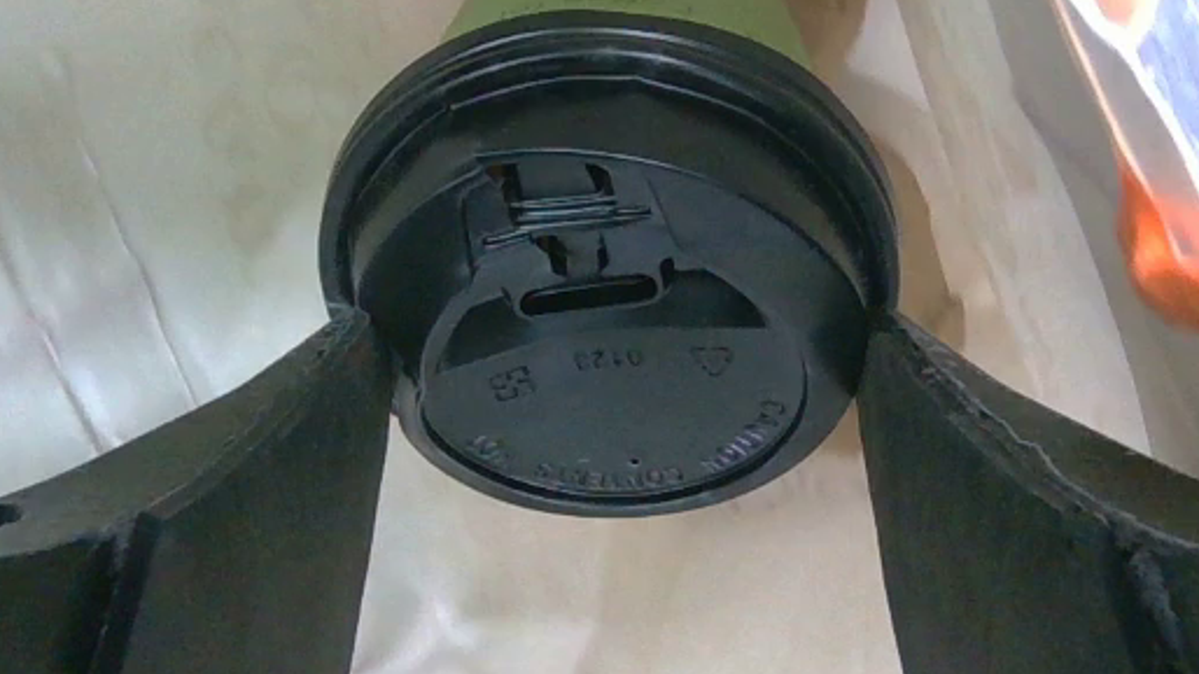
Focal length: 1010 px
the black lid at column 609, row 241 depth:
13 cm.
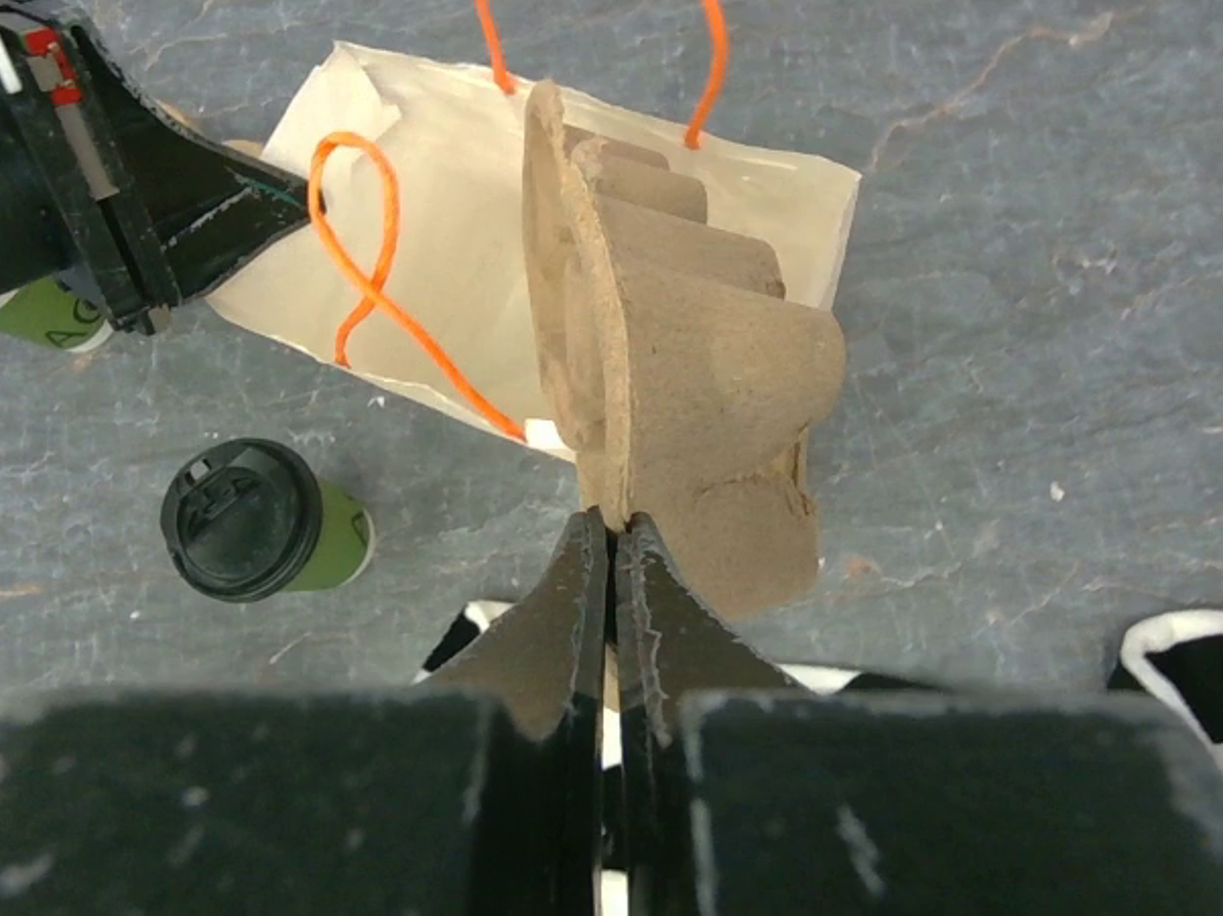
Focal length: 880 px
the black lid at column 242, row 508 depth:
47 cm.
